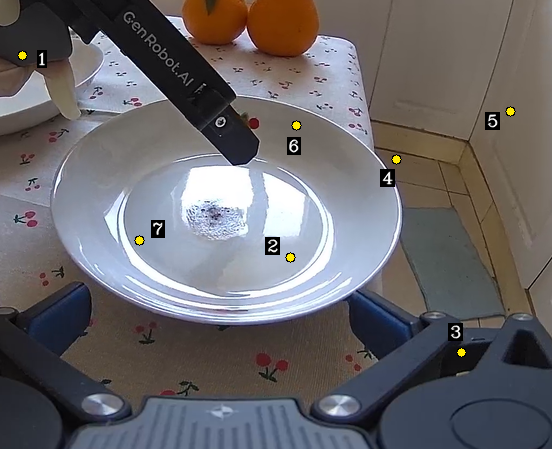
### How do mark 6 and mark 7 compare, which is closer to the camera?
mark 7

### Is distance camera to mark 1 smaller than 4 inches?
no

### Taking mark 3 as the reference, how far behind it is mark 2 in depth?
4.8 inches

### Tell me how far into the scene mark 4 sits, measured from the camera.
52.3 inches

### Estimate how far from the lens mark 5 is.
39.5 inches

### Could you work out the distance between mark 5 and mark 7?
45.5 inches

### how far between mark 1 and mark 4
51.4 inches

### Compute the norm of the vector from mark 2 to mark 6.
4.1 inches

